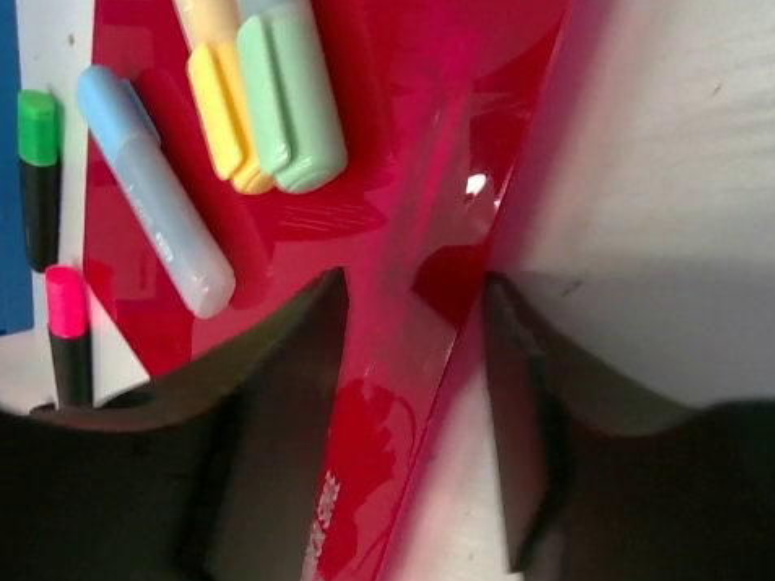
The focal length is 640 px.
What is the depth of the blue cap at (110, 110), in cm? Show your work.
Physical size: about 2.2 cm
Opposite edges: (87, 122), (137, 97)
Size in pixels = sqrt((137 - 87)^2 + (122 - 97)^2) = 56 px
Distance from the camera = focal length * physical size / size in pixels = 640 * 2.2 / 56 = 25.1 cm
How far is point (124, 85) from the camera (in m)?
0.254
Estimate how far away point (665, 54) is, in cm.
11.5
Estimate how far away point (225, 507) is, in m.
0.066
